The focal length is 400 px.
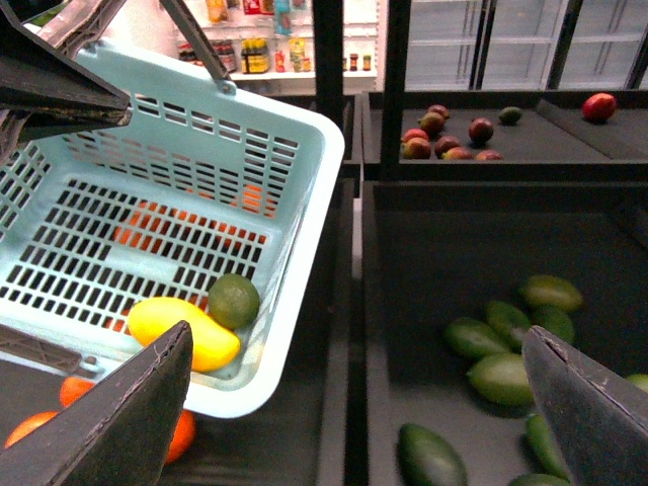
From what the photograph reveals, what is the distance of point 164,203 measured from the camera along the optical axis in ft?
1.762

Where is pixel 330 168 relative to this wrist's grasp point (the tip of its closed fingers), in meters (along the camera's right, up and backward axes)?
(-0.002, 0.095, -0.267)

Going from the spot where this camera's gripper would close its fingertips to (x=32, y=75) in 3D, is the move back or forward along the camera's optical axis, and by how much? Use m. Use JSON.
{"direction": "forward", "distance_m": 0.099}

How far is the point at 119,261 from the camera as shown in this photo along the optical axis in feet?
1.639

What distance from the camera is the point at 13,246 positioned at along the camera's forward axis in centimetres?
47.3

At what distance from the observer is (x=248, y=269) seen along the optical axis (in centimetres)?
51.5

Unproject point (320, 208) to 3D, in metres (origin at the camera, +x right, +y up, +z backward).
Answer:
(-0.003, 0.035, -0.354)

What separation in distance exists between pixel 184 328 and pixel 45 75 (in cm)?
18.9

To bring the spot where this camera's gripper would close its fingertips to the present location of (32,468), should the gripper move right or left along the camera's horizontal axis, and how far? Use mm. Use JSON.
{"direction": "left", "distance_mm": 50}

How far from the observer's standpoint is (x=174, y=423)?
3.55 inches

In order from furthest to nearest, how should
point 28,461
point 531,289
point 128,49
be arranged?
point 531,289 > point 128,49 > point 28,461

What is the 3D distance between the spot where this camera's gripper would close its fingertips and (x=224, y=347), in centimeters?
36.3

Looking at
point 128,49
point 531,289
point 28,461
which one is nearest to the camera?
point 28,461

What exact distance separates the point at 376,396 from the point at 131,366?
40.0cm

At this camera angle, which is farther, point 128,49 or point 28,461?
point 128,49

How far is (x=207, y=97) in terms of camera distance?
1.320ft

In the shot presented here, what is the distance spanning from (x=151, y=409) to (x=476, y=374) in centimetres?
52.3

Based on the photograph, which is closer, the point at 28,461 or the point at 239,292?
the point at 28,461

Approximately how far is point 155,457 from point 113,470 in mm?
14

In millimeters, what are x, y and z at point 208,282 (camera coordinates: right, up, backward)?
(-144, -43, -499)

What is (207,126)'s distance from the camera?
45.0 cm

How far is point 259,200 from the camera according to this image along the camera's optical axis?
0.514 meters

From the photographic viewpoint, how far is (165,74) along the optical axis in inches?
15.54

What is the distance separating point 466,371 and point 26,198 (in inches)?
24.43

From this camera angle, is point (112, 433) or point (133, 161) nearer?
point (112, 433)

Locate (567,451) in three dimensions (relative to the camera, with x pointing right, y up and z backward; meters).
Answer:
(0.051, -0.043, -0.084)

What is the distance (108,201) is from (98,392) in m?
0.516
